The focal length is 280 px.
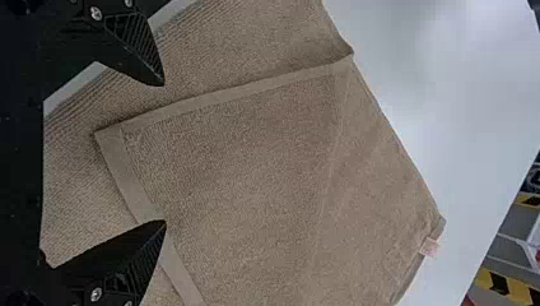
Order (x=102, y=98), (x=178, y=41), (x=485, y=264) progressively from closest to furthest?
(x=102, y=98) → (x=178, y=41) → (x=485, y=264)

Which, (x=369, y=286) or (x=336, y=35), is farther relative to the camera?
(x=369, y=286)

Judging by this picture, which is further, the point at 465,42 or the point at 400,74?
the point at 465,42

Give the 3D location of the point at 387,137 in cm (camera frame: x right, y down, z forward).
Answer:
(13.9, -1.8, 33.6)

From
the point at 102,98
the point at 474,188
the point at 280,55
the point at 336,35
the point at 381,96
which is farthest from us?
the point at 474,188

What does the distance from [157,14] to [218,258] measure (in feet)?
0.658

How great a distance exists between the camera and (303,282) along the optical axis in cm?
29.0

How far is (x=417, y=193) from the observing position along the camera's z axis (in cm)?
37.6

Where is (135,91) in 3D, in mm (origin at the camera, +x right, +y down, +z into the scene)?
(-100, -44, 198)

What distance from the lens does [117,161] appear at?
0.195 metres

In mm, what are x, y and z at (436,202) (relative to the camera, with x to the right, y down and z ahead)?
(238, 74, 404)

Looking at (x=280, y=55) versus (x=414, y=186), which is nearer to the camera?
(x=280, y=55)

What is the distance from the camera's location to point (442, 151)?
0.399 meters

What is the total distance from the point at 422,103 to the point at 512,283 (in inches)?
78.50

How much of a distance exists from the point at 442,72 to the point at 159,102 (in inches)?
14.66

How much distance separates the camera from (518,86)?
499mm

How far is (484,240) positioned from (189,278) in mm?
519

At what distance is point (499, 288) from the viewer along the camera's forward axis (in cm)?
170.7

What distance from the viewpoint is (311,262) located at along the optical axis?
0.961 ft

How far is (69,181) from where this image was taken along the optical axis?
184 millimetres

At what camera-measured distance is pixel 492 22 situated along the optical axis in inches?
17.14

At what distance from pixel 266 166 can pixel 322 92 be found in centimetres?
9.6

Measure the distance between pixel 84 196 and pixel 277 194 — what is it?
0.504 feet
